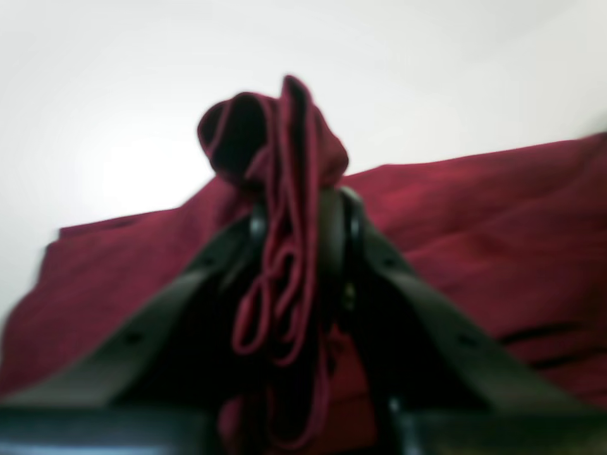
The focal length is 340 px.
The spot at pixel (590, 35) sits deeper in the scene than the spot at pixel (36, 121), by 4.1cm.
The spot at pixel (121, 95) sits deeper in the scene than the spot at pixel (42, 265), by 4.2cm.
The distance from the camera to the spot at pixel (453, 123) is 24.2cm.
